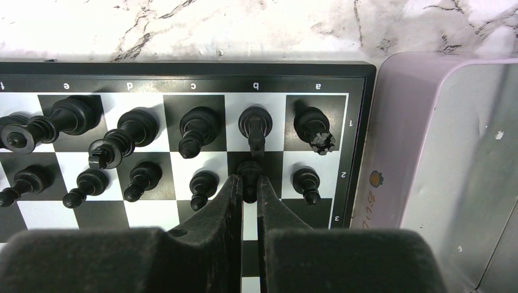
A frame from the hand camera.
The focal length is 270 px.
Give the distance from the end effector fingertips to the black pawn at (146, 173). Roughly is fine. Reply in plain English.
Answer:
From the end effector fingertips to the black pawn at (146, 173) it is 58 mm.
